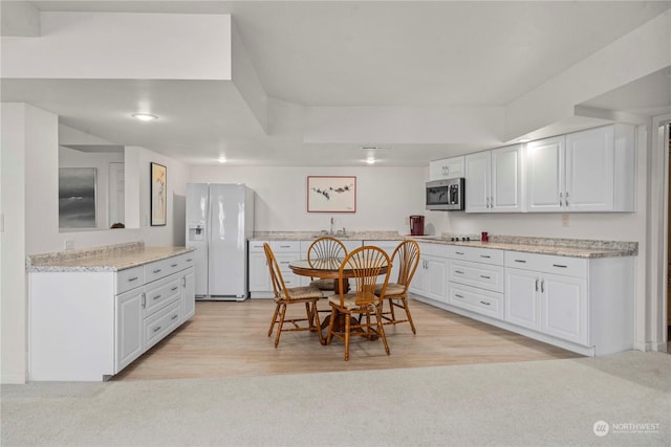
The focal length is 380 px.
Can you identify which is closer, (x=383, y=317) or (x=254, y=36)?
(x=254, y=36)

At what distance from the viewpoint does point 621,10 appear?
2.23 meters

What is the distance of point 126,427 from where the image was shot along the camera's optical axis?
2098 mm

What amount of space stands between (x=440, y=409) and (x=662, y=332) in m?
2.41

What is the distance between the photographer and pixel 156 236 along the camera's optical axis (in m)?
4.88

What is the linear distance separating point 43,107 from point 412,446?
11.0 ft

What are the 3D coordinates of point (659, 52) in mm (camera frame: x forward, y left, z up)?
(2270, -1942, 1023)

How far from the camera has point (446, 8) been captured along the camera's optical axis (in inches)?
86.2

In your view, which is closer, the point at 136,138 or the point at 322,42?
the point at 322,42

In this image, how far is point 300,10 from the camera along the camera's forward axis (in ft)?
7.21

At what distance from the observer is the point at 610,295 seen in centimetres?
317

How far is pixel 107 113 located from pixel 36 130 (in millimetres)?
489

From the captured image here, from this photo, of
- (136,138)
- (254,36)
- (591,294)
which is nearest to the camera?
(254,36)

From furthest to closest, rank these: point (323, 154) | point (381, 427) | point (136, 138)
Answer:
point (323, 154) > point (136, 138) > point (381, 427)

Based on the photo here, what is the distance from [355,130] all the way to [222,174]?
2816 mm

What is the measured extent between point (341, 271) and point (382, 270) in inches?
18.7

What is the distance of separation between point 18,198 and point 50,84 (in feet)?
3.02

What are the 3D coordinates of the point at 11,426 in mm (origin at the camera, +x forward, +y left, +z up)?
(2117, 1811, -1135)

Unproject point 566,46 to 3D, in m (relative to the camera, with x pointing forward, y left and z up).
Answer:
(2.70, -1.64, 1.26)

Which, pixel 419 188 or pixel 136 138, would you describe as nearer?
pixel 136 138

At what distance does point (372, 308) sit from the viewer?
11.2ft

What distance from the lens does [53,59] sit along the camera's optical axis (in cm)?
220

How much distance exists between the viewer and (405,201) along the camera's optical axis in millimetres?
6305
